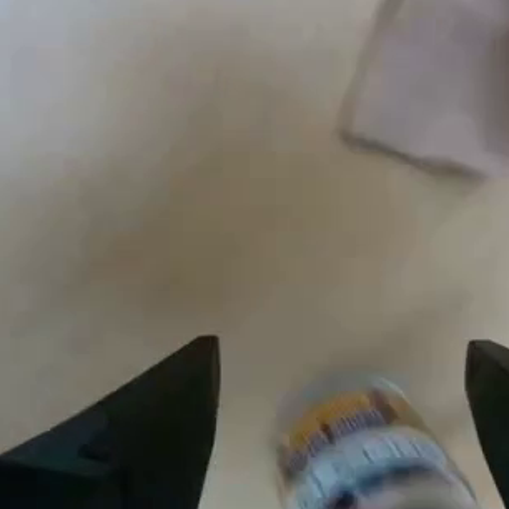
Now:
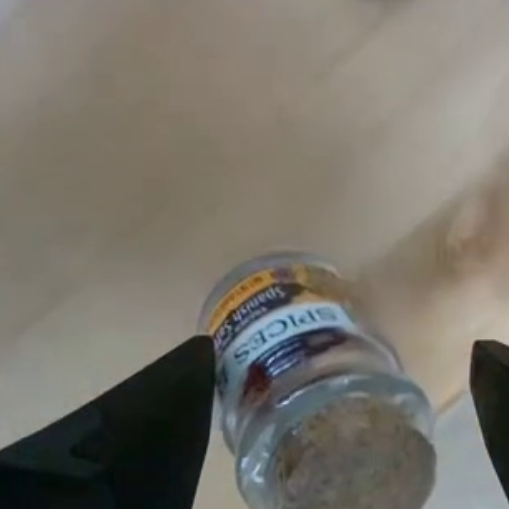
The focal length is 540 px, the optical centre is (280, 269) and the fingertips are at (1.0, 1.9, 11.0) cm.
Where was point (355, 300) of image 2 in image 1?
[432, 433]
